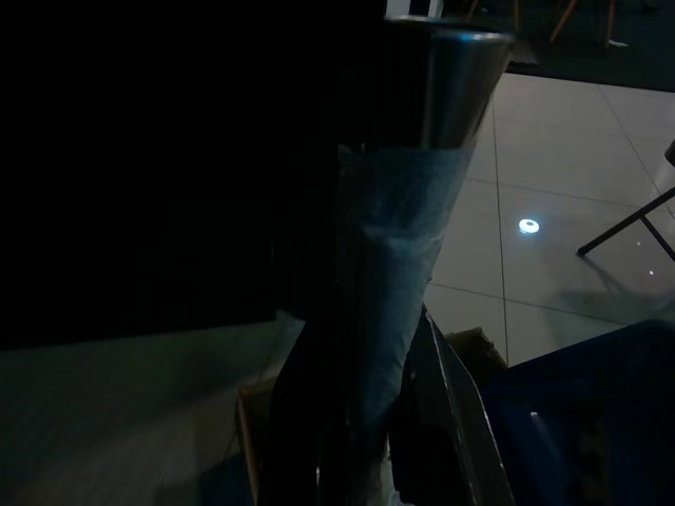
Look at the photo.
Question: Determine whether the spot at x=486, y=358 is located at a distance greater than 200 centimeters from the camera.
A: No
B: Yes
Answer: A

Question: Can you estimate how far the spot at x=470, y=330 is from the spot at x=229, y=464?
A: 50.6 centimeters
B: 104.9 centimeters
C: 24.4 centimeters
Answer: A

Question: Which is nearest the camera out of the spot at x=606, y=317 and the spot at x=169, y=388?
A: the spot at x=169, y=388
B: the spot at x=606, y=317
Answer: A

